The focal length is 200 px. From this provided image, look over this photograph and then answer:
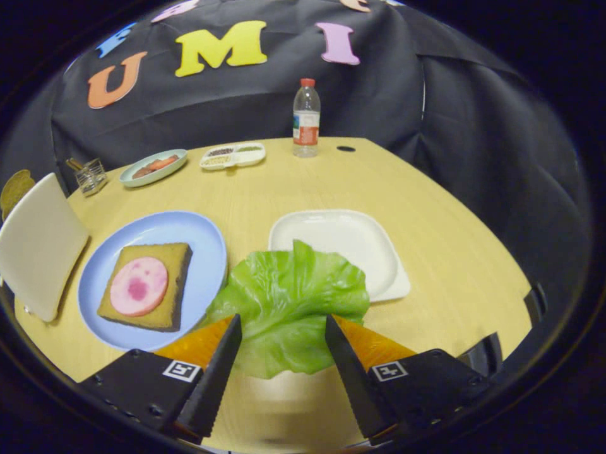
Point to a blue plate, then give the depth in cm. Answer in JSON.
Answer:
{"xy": [197, 227], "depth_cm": 22.6}

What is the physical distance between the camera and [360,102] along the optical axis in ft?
2.245

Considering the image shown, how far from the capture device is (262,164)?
17.58 inches

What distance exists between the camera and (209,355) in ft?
0.245

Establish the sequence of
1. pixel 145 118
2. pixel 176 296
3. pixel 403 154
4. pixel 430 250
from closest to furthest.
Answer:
1. pixel 176 296
2. pixel 430 250
3. pixel 145 118
4. pixel 403 154

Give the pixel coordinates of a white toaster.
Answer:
(39, 246)

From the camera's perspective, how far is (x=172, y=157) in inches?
17.81

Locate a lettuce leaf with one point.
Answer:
(288, 302)

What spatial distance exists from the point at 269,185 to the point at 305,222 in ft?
0.470

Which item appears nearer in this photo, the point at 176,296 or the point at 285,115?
the point at 176,296

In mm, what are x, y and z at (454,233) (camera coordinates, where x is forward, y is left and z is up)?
(266, -251, -11)

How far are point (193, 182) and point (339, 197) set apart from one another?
29.9 centimetres

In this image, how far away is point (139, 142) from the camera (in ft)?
1.768

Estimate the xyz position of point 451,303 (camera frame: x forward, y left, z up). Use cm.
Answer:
(16.5, -16.8, -9.6)

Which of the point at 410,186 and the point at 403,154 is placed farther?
the point at 403,154

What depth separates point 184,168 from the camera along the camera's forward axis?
45.0cm

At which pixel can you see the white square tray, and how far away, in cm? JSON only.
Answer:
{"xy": [386, 252], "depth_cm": 21.8}

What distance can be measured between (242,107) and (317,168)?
48.2 centimetres

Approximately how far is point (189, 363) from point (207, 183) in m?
0.381

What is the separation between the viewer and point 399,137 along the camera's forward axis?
77.8cm

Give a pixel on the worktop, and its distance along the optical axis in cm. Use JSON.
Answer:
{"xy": [450, 208], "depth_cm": 32.5}

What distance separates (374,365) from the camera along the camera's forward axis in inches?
2.73
